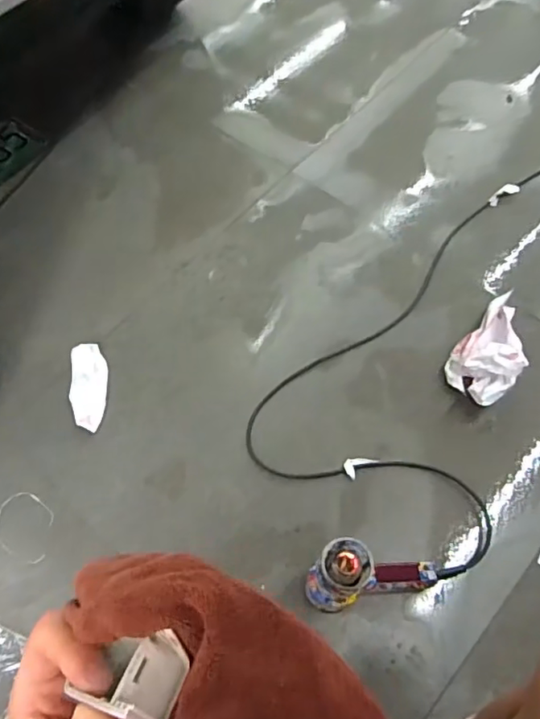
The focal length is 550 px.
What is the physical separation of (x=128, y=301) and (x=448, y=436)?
0.623 metres

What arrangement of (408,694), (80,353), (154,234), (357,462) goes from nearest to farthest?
1. (408,694)
2. (357,462)
3. (80,353)
4. (154,234)

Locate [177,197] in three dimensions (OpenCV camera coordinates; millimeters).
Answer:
(-202, -342, 1202)

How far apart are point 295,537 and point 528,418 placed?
1.521ft

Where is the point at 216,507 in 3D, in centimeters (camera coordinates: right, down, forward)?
(-8.8, 24.4, 87.7)

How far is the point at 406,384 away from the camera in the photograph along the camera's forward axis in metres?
0.973

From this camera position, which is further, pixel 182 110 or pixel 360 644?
pixel 182 110

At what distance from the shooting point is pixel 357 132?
4.086 feet

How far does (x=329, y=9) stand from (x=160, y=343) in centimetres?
101.5

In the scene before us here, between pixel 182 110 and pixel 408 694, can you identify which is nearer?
pixel 408 694

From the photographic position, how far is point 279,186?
3.932 feet

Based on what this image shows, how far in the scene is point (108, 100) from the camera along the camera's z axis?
4.528 feet

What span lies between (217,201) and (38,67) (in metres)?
0.523

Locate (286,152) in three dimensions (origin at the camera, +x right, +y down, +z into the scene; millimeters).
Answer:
(31, -444, 1240)

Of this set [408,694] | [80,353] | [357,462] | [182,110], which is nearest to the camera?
[408,694]

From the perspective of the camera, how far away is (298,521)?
848mm

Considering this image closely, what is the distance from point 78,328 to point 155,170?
438 millimetres

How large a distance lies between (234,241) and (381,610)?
28.66 inches

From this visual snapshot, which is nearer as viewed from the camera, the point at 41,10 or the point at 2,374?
the point at 2,374

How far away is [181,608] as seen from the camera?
20.6 centimetres

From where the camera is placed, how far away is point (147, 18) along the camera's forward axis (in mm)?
1344

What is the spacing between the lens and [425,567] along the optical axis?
0.733 meters

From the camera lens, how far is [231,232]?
113.9 centimetres
